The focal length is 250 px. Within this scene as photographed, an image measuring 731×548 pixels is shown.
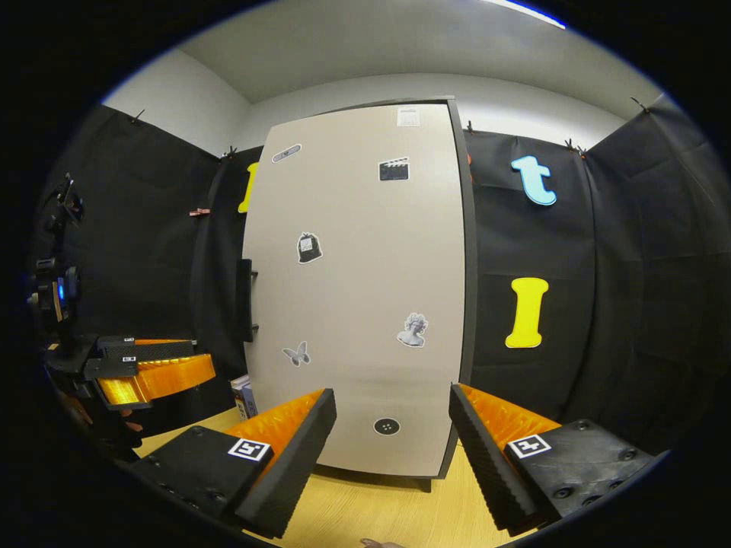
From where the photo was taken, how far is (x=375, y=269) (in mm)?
308

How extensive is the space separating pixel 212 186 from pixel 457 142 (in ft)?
4.099

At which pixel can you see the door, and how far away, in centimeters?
(364, 289), 31.1 centimeters

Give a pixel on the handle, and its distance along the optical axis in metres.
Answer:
(245, 300), 0.336 metres

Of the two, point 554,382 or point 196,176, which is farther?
point 196,176

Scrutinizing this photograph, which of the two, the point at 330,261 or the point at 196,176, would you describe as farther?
the point at 196,176

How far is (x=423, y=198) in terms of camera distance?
0.294 metres

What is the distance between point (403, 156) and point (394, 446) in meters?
0.491

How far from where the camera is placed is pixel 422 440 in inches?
10.87

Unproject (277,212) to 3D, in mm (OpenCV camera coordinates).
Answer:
(-141, -110, 361)

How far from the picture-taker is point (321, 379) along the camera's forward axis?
322 millimetres

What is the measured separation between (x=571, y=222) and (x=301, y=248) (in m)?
1.006

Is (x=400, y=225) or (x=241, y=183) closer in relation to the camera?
(x=400, y=225)

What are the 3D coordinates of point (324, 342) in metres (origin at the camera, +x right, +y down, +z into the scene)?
(-0.059, 0.107, 0.323)

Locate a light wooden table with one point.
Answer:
(386,514)

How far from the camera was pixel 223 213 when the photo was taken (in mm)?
998

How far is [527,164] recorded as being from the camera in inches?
30.01

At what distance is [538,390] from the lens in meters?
0.712

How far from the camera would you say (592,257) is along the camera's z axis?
67.3 cm

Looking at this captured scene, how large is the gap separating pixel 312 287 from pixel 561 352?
38.66 inches
